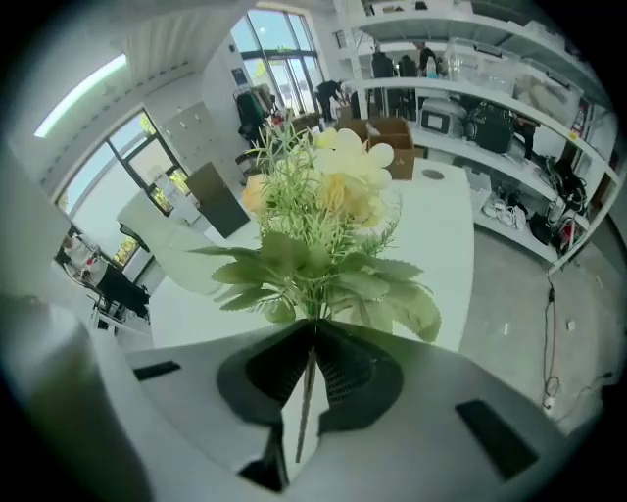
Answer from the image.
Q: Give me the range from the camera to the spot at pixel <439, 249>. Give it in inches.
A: 6.7 in.
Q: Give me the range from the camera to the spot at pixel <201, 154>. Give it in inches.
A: 80.7 in.
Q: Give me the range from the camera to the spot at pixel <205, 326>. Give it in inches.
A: 7.9 in.
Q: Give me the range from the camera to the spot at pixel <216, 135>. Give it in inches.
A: 82.4 in.
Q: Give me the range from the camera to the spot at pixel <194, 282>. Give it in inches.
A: 8.7 in.
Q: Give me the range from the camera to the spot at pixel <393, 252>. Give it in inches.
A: 7.5 in.
